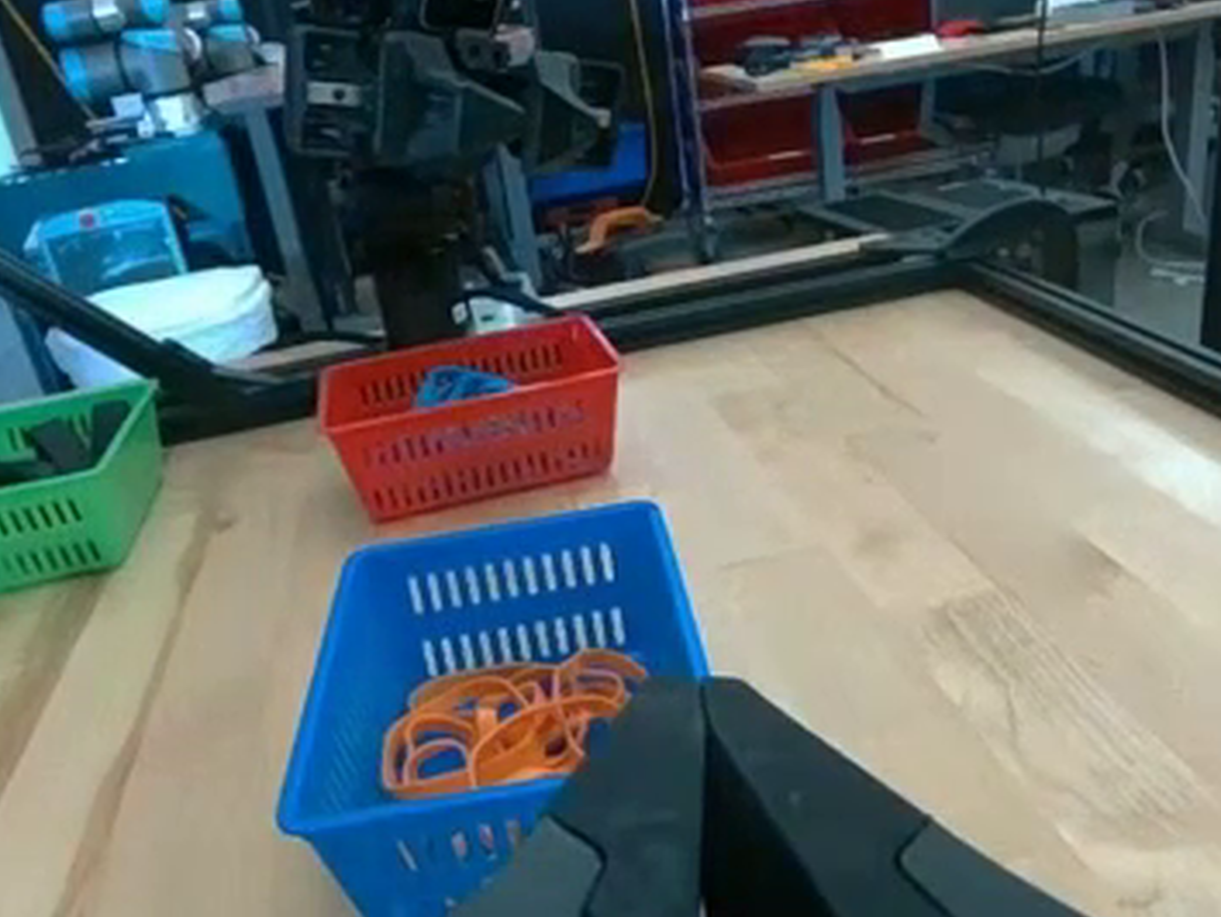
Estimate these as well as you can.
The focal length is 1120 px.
> If you use the green basket at x=25, y=536 as a reference, is the red basket at x=477, y=449 on the left or the right in the photo?
right
> Is the red basket at x=477, y=449 more than 60 millimeters wide from edge to edge?
yes
> In the image, does the red basket at x=477, y=449 appear up or down from the blue basket at x=532, y=591?
up
> With the blue basket at x=532, y=591 as the goal, is the required motion of the green basket at x=25, y=536 to the left or to the right in the image?
right
